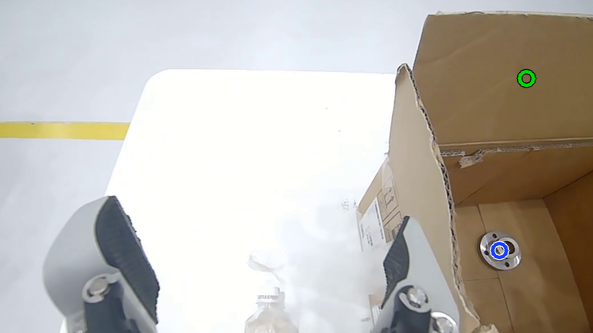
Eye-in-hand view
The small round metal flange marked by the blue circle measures 5.5 centimeters across.
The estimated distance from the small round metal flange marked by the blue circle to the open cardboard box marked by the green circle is 24.7 centimeters.
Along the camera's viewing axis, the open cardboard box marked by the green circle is 21.8 centimeters out.
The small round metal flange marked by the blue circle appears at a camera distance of 36.3 centimeters.
